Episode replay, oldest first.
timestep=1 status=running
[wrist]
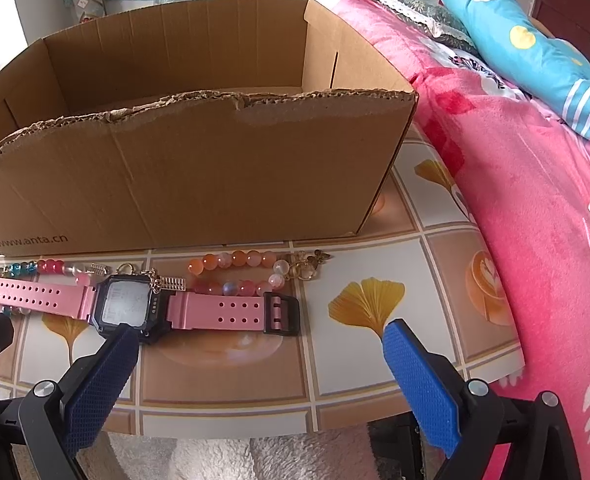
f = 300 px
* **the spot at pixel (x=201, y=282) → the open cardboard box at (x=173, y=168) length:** 3.0 inches
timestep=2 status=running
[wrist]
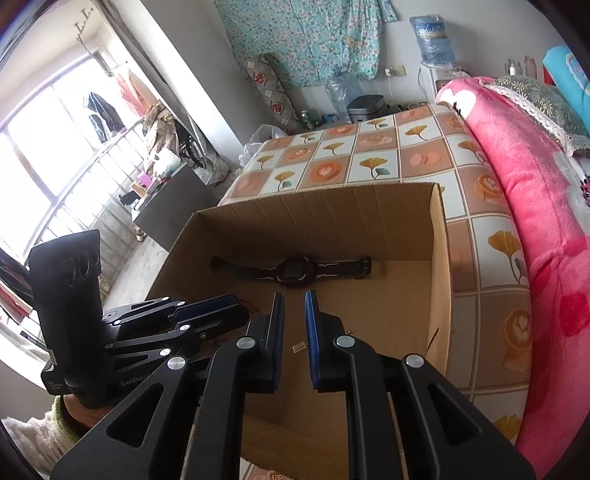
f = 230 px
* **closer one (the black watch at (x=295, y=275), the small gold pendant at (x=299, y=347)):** the small gold pendant
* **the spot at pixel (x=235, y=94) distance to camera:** 58.1 inches
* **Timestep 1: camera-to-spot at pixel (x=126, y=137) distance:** 4.3 inches
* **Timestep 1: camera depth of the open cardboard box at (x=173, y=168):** 5.2 inches
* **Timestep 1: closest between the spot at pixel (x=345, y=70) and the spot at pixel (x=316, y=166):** the spot at pixel (x=316, y=166)
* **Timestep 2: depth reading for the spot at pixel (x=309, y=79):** 59.0 inches
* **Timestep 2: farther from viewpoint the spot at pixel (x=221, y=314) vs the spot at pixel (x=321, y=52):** the spot at pixel (x=321, y=52)
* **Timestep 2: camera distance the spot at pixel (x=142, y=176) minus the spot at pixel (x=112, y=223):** -17.9 inches
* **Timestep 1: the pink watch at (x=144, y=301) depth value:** 6.0 inches
